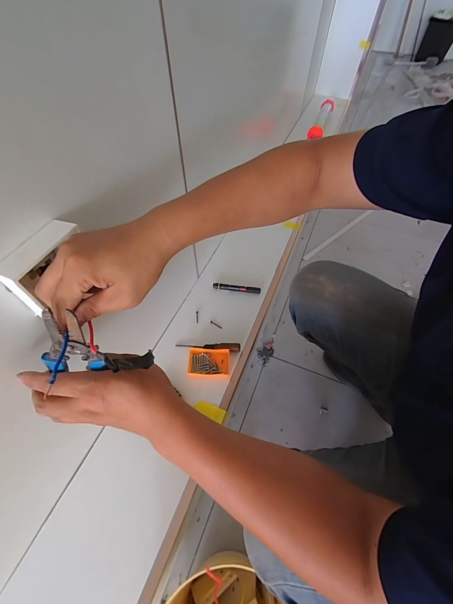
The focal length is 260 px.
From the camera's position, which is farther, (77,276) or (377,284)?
(377,284)

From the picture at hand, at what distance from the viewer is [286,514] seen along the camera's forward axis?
0.784 feet

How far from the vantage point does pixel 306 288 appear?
0.521m

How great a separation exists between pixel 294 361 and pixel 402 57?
2057 mm

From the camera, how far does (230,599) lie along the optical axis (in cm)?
52.0

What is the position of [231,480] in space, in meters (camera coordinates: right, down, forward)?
(0.005, 0.174, 0.257)

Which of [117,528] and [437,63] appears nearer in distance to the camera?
[117,528]

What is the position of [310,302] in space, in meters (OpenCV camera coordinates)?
(0.164, 0.001, 0.517)

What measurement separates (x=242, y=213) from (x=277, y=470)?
28.0cm

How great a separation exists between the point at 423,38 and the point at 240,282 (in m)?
1.989

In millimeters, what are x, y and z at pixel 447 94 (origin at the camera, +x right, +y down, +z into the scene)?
(1227, -1152, 1472)

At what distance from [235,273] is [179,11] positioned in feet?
3.504

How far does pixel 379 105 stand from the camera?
4.847 ft

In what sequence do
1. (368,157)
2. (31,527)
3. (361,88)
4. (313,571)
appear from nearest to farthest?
(313,571)
(368,157)
(31,527)
(361,88)

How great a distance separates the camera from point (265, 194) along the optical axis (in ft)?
1.021

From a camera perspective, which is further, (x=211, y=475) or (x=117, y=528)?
(x=117, y=528)

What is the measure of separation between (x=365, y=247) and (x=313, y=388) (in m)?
0.593

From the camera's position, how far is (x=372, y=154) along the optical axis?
275mm

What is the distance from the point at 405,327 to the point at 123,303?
0.455 metres

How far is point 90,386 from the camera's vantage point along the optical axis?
0.889 feet

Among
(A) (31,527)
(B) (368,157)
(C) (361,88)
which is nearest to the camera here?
(B) (368,157)

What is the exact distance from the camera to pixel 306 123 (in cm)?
118.9

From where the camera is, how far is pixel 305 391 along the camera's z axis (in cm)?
76.8
